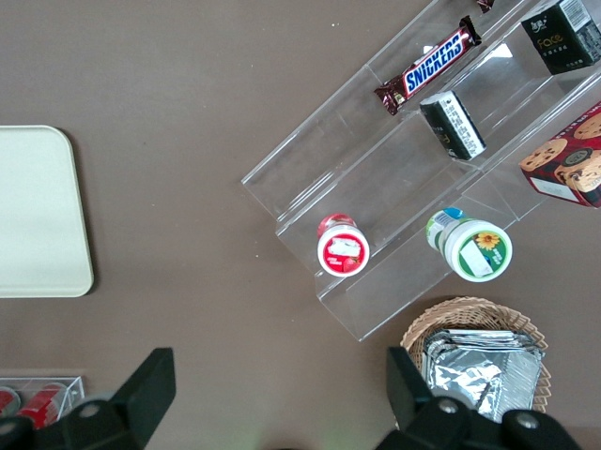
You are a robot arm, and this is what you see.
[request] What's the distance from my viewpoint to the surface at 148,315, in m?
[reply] It's 0.594 metres away.
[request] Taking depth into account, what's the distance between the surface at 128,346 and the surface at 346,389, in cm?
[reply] ~37.9 centimetres
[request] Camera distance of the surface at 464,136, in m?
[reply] Looks like 0.384 metres.
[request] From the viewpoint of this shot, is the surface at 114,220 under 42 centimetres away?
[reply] no
